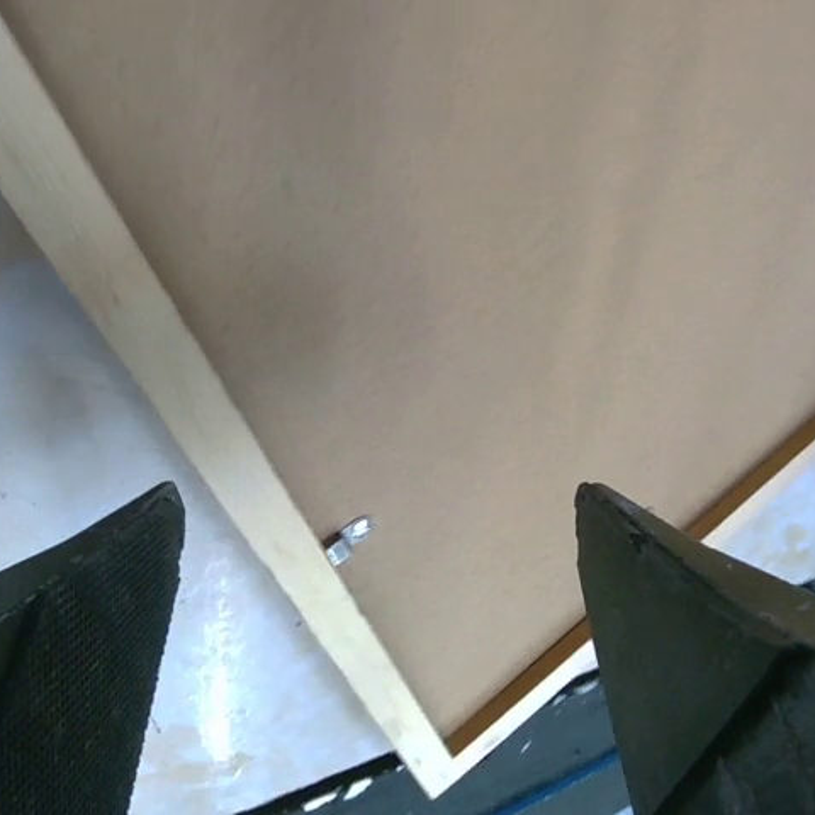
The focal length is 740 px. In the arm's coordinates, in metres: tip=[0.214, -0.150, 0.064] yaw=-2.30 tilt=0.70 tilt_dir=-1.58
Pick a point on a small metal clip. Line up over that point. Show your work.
Small metal clip: pixel (348, 540)
Going straight down, the gripper lands at: (271, 408)
Error right in the image ~ 0.023 m
Error up in the image ~ -0.051 m
Image right, in the arm's axes = (cos(yaw), sin(yaw)) = (cos(-2.30), sin(-2.30)) = (-0.666, -0.746)
Image up, in the arm's axes = (-sin(yaw), cos(yaw)) = (0.746, -0.666)
Move = error right * image right + error up * image up = 0.023 * (-0.666, -0.746) + (-0.051) * (0.746, -0.666) = (-0.053, 0.017) m
Goal = tip + move = (0.214, -0.150) + (-0.053, 0.017) = (0.161, -0.133) m
Distance to move = sqrt((-0.053)**2 + 0.017**2) = 0.056 m
Lined up to begin with (within 0.02 m)? 0.056 >= 0.02, so no
